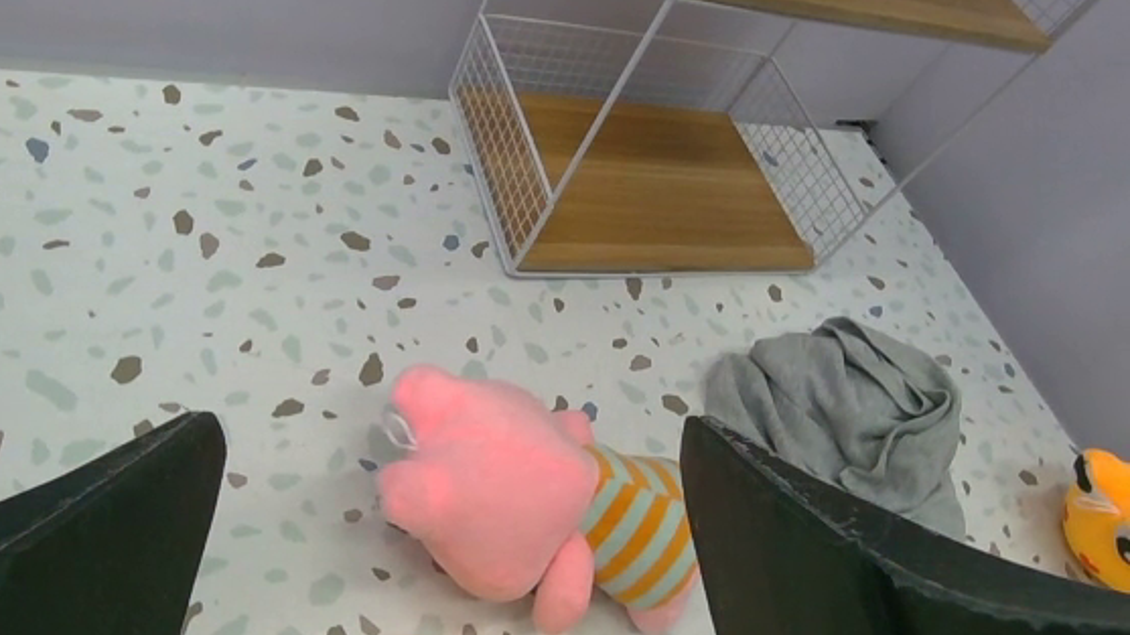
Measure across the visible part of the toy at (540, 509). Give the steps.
Real size ≈ 16.7 cm
Opposite edges: (411, 441), (691, 589)
Size in the image = √((691 − 411)² + (589 − 441)²) = 317 px
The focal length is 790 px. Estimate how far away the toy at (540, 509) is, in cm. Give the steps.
Depth = focal length × real size ÷ size in the image = 790 × 16.7 ÷ 317 = 41.6 cm
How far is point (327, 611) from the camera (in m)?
0.404
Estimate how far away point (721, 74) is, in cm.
75.4
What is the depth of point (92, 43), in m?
0.556
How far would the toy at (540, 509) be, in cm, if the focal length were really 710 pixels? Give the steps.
Depth = focal length × real size ÷ size in the image = 710 × 16.7 ÷ 317 = 37.4 cm
